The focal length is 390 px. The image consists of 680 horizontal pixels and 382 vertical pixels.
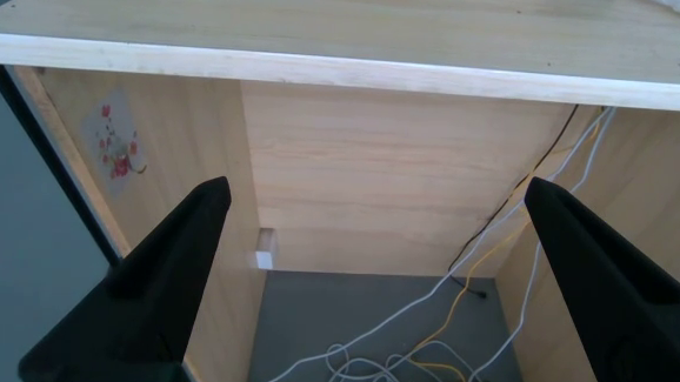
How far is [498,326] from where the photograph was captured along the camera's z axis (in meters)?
1.14

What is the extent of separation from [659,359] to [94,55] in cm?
29.2

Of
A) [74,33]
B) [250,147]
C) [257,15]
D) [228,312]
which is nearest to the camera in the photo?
[74,33]

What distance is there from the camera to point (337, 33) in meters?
0.26

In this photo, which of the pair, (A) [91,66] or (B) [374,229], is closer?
(A) [91,66]

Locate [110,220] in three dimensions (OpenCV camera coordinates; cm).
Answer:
(-23.0, 3.0, 39.5)

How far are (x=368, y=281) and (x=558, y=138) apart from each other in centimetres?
67.1

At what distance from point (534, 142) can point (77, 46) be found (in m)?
0.89

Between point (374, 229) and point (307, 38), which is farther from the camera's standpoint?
point (374, 229)

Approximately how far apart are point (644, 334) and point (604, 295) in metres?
0.01

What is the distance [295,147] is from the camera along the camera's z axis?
89.6 centimetres

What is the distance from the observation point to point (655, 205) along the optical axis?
26.59 inches

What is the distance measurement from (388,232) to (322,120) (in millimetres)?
416

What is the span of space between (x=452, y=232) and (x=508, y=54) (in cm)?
90.2

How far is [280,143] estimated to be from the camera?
2.909ft

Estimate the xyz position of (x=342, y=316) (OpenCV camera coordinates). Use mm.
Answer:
(11, 376, 1140)

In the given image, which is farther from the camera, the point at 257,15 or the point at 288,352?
the point at 288,352

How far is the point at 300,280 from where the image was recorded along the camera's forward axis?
1205 mm

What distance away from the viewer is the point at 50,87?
11.38 inches

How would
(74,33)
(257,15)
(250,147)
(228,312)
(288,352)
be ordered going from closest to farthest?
(74,33), (257,15), (228,312), (250,147), (288,352)

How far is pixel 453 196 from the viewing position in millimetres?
1009

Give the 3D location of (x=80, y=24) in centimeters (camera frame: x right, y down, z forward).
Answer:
(-16.2, -10.5, 25.2)

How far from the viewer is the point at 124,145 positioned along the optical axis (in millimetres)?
391
